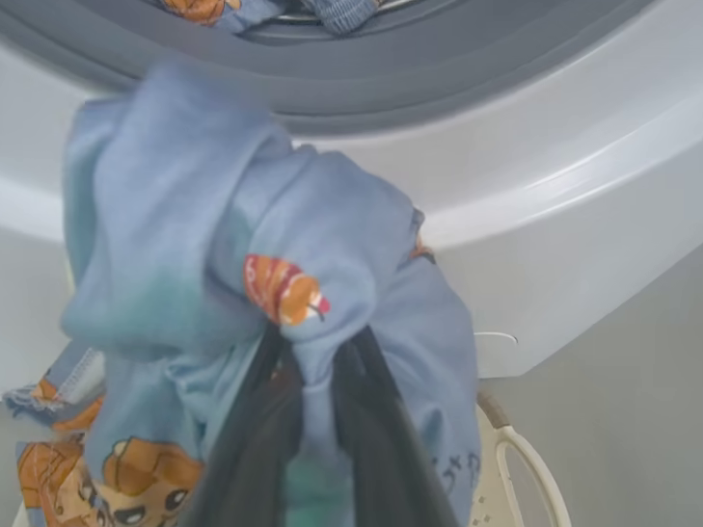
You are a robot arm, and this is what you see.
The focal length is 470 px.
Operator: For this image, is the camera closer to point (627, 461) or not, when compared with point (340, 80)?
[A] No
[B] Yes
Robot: [A]
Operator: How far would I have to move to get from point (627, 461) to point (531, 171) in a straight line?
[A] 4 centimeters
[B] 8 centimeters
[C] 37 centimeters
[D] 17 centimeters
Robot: [C]
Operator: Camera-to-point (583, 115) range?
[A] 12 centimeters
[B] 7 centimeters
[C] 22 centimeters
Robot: [C]
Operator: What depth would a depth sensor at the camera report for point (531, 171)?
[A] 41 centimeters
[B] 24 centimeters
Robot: [B]
